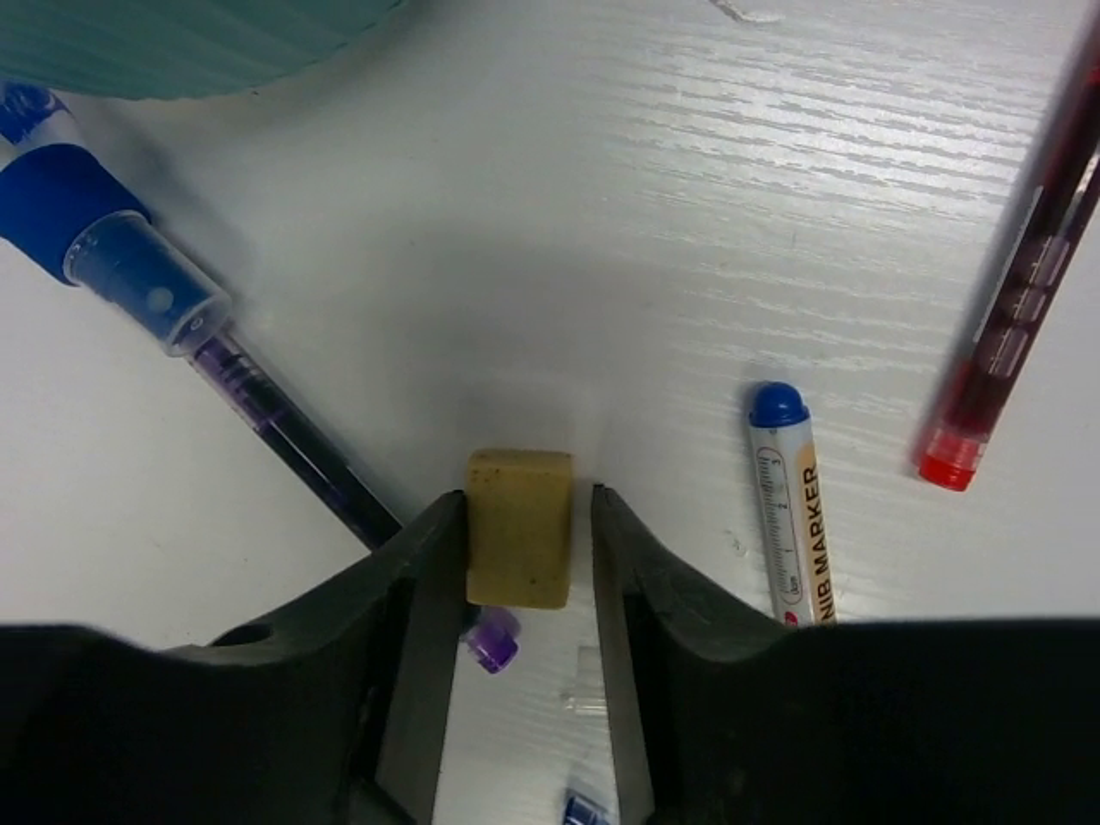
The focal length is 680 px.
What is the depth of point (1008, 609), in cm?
14.6
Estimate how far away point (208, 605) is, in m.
0.17
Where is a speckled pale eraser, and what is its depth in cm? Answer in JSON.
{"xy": [518, 488], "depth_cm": 14.1}
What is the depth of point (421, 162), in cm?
13.6
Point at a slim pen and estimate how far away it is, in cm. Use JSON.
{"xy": [1059, 193], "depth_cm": 12.1}
